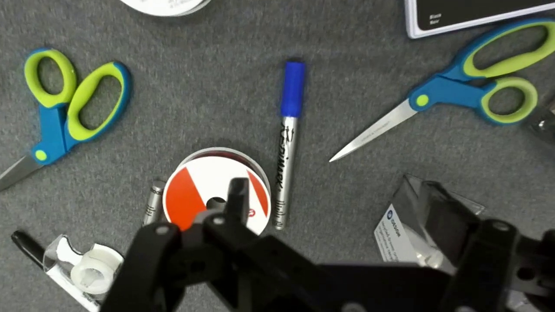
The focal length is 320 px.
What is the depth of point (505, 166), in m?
0.30
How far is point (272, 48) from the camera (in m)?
0.27
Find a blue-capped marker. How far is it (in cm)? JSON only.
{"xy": [293, 85], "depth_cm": 26.3}
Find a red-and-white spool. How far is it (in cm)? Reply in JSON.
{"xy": [205, 172], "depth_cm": 28.3}
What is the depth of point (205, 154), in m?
0.29
